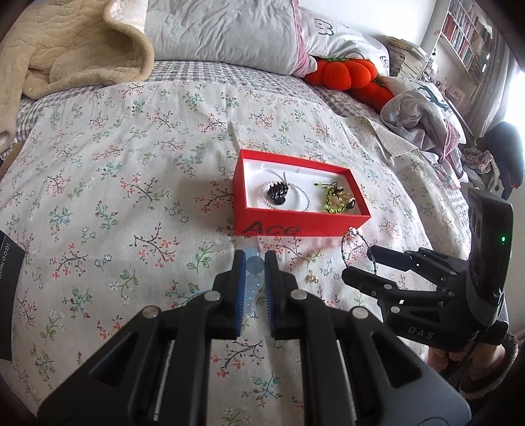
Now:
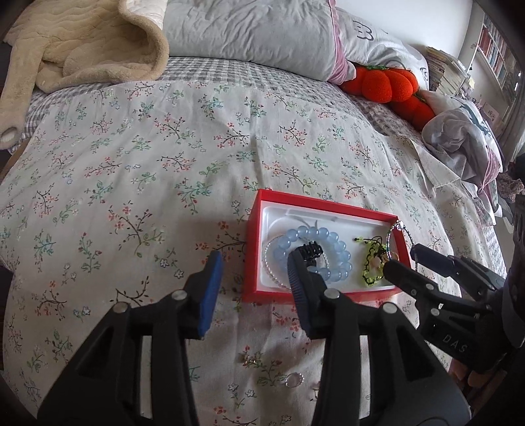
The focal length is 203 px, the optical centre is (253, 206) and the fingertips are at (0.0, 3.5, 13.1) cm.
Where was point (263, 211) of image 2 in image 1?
[245, 165]
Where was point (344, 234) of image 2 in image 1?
[306, 181]
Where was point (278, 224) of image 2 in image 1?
[256, 175]
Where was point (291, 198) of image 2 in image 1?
[266, 155]
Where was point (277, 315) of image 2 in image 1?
[263, 243]
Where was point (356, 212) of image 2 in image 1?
[315, 166]
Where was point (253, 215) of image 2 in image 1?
[236, 173]
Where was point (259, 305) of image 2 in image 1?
[248, 237]
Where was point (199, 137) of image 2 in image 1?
[186, 126]
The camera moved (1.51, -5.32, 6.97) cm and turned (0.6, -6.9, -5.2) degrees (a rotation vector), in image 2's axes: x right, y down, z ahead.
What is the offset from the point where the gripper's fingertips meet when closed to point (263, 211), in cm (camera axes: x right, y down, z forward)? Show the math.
Same point in image 1: (245, 165)
Lens distortion: small
Without the rotation = (245, 165) rotated by (-0.6, 6.9, 5.2) degrees = (273, 168)
Disparity in y = 168 - 211 = -43 px
Pixels from centre = 168 - 206 = -38 px
Depth = (focal length * move down - pixels from centre * move ahead) / disparity = (203 * (-5.32) - (-38) * 6.97) / (-43) = (-1079.96 - (-264.86)) / (-43) = -815.1 / (-43) = 19.0 cm
Right of the camera = (x - centre x) * depth / focal length = (263 - 253) * 19.0 / 203 = 0.9 cm
Down from the camera = (y - centre y) * depth / focal length = (211 - 206) * 19.0 / 203 = 0.5 cm
From the fingertips = (right, down, depth) - fingertips = (0.9, 0.5, 19.0) - (0.0, 3.5, 13.1) = (0.9, -3.0, 5.9) cm
Would closing now pinch that exact spot? no
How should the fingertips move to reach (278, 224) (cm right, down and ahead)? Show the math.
Same point in image 1: (256, 175)
Lens distortion: small
Without the rotation = (256, 175) rotated by (-0.6, 6.9, 5.2) degrees = (283, 178)
Disparity in y = 178 - 224 = -46 px
Pixels from centre = 178 - 206 = -28 px
Depth = (focal length * move down - pixels from centre * move ahead) / disparity = (203 * (-5.32) - (-28) * 6.97) / (-46) = (-1079.96 - (-195.16)) / (-46) = -884.8 / (-46) = 19.2 cm
Right of the camera = (x - centre x) * depth / focal length = (278 - 253) * 19.2 / 203 = 2.4 cm
Down from the camera = (y - centre y) * depth / focal length = (224 - 206) * 19.2 / 203 = 1.7 cm
From the fingertips = (right, down, depth) - fingertips = (2.4, 1.7, 19.2) - (0.0, 3.5, 13.1) = (2.4, -1.8, 6.1) cm
Would closing now pinch that exact spot? no
